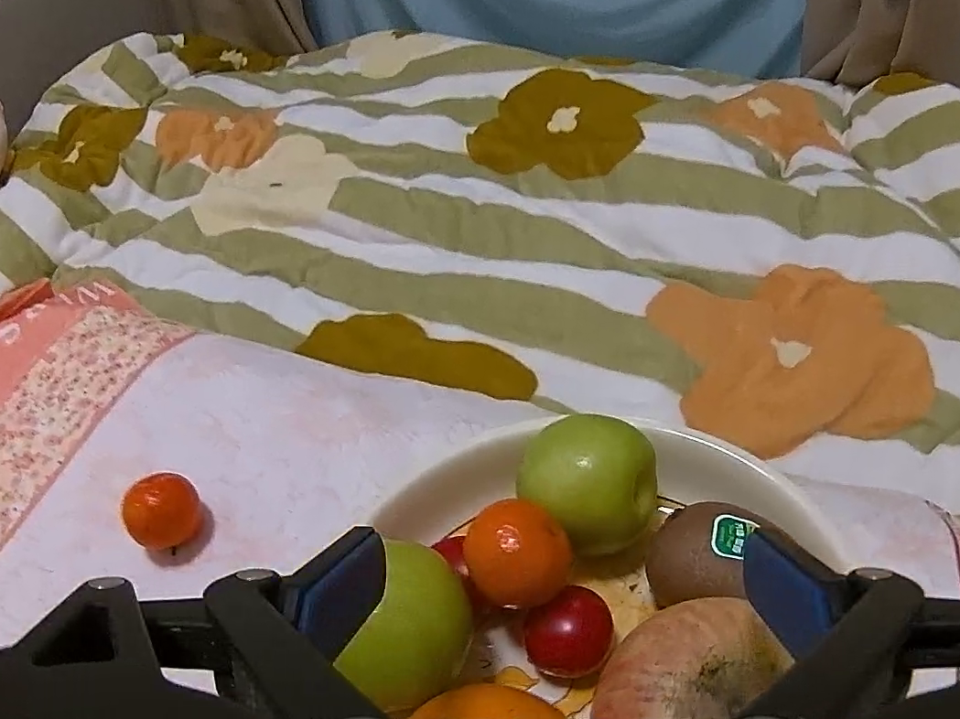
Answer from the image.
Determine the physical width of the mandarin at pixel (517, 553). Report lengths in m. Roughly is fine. Something like 0.04 m.
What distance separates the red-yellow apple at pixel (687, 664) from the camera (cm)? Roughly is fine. Roughly 17 cm.
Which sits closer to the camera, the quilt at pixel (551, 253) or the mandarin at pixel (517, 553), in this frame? The mandarin, I think.
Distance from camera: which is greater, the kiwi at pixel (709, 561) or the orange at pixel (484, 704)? The kiwi is the more distant one.
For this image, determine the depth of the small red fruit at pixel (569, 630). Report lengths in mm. Somewhere near 219 mm.
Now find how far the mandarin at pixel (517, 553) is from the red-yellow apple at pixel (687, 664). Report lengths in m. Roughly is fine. I'd say 0.07 m.
